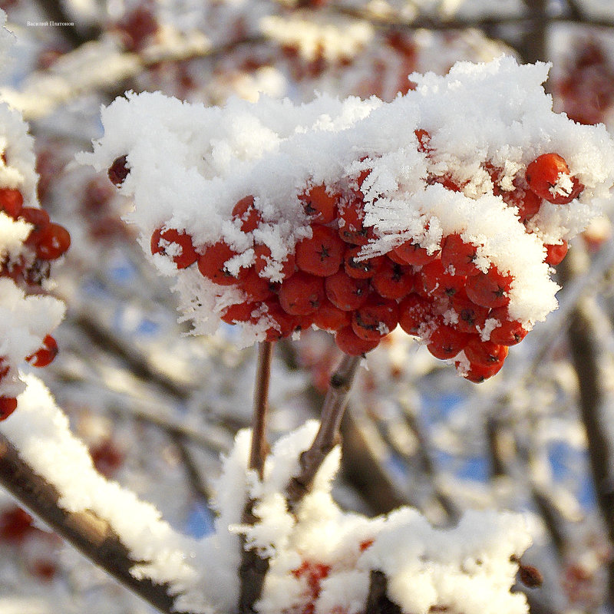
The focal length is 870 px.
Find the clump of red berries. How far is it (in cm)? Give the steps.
Position in the image: (382, 279)
Edges: (152, 252), (562, 256)
Size in the image = √((562 - 152)² + (256 - 252)²) = 410 px
True size ≈ 7.9 cm
Distance = focal length × true size / size in the image = 870 × 7.9 / 410 = 16.8 cm
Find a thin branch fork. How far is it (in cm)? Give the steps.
Position in the image: (324, 430)
Edges: (292, 510), (354, 357)
Size in the image = √((354 - 292)² + (510 - 357)²) = 165 px
True size ≈ 3.6 cm
Distance = focal length × true size / size in the image = 870 × 3.6 / 165 = 19.0 cm
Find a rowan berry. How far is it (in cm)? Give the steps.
Position in the image: (552, 179)
Edges: (531, 162), (575, 197)
Size in the image = √((575 - 531)² + (197 - 162)²) = 56 px
True size ≈ 1.0 cm
Distance = focal length × true size / size in the image = 870 × 1.0 / 56 = 15.5 cm
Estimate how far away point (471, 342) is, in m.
0.170
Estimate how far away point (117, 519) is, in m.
0.210
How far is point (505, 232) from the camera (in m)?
0.155
